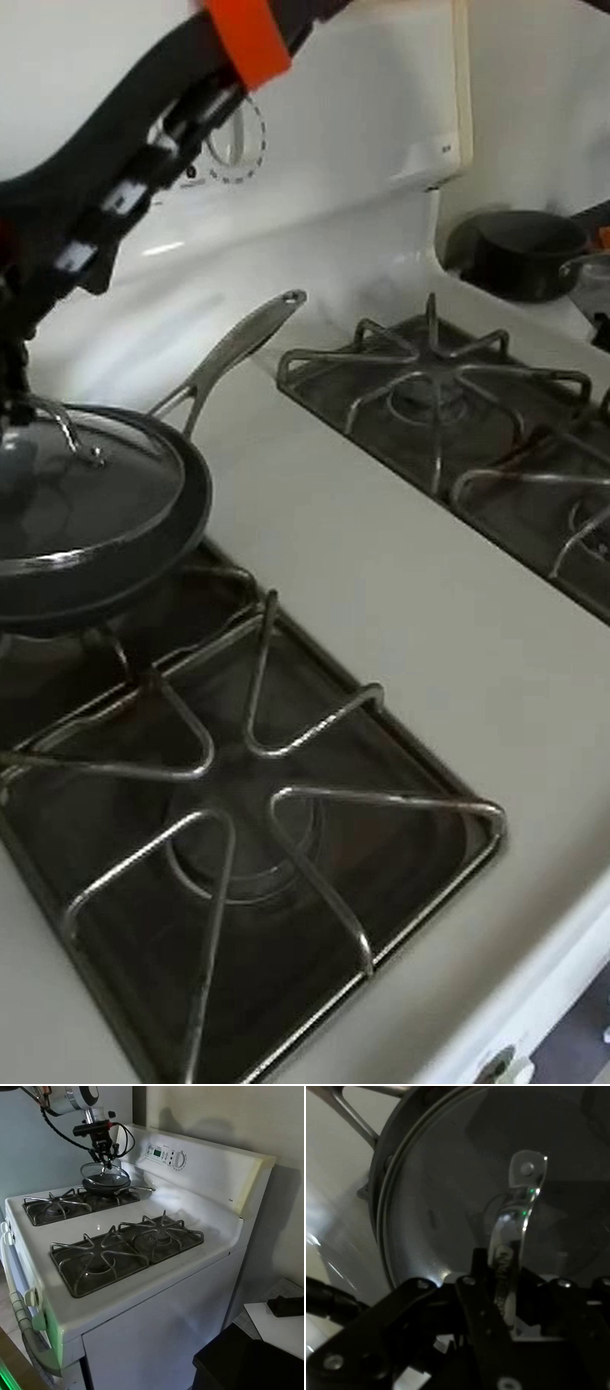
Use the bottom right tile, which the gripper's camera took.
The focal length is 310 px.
**Do you think the spot at pixel column 360, row 1212 or the arched metal handle at column 512, row 1220 is closer to the camera? Format: JSON**
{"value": "arched metal handle at column 512, row 1220"}

**What's farther from the viewpoint: the spot at pixel column 497, row 1276 or the spot at pixel column 420, row 1199? Format: JSON**
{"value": "spot at pixel column 420, row 1199"}

**Can you tell how much farther the camera is from the spot at pixel column 486, row 1203 than from the spot at pixel column 459, row 1335 (centimeters)? Format: JSON**
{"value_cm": 7.9}

**How much distance lies between the arched metal handle at column 512, row 1220 and the spot at pixel column 459, row 1335, point to point (centimeters)? Format: JSON**
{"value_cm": 5.9}

**What distance is the spot at pixel column 446, row 1137 from the camera at (centimeters)? Format: JSON**
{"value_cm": 18.9}

